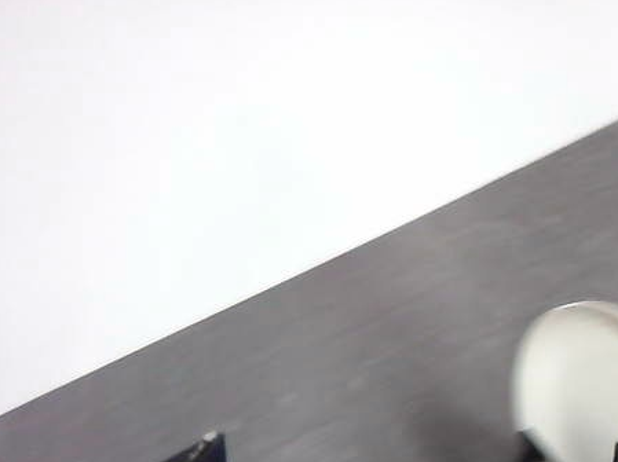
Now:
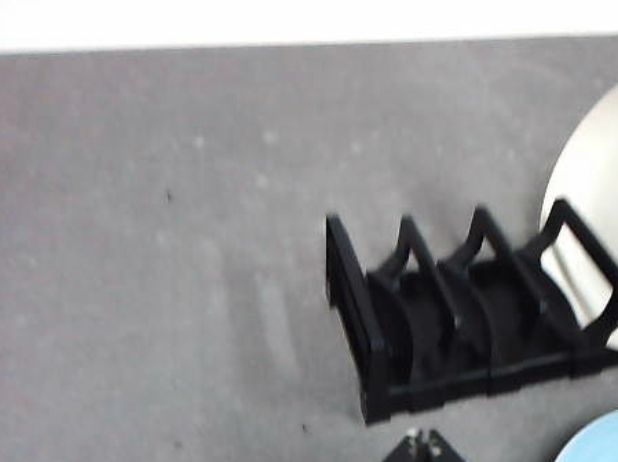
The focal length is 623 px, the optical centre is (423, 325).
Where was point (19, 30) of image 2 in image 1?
[73, 366]
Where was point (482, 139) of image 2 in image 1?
[461, 333]
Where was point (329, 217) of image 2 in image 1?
out of view
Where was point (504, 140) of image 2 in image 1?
[480, 327]
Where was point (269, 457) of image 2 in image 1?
out of view
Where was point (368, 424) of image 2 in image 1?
out of view
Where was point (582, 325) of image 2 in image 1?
out of view
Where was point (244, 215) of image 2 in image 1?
out of view
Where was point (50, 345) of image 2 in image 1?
out of view
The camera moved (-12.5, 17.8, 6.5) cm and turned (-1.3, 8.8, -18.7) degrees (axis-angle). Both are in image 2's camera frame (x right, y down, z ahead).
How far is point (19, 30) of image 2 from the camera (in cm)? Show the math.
Match in image 1: (73, 366)
Lens distortion: small
With the camera's turn undone = (73, 366) rotated by (1.3, -8.8, 18.7) degrees = (-56, 212)
Disparity in y = 212 - 30 = 182 px
Pixels from centre = 212 - 325 = -113 px
Depth = (focal length * move down - pixels from centre * move ahead) / disparity = (623 * 17.8 - (-113) * 6.5) / 182 = (11089.4 - (-734.5)) / 182 = 11823.9 / 182 = 65.0 cm
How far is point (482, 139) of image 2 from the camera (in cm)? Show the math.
Match in image 1: (461, 333)
Lens distortion: small
With the camera's turn undone = (461, 333) rotated by (1.3, -8.8, 18.7) degrees = (365, 315)
Disparity in y = 315 - 139 = 176 px
Pixels from centre = 315 - 325 = -10 px
Depth = (focal length * move down - pixels from centre * move ahead) / disparity = (623 * 17.8 - (-10) * 6.5) / 176 = (11089.4 - (-65)) / 176 = 11154.4 / 176 = 63.4 cm
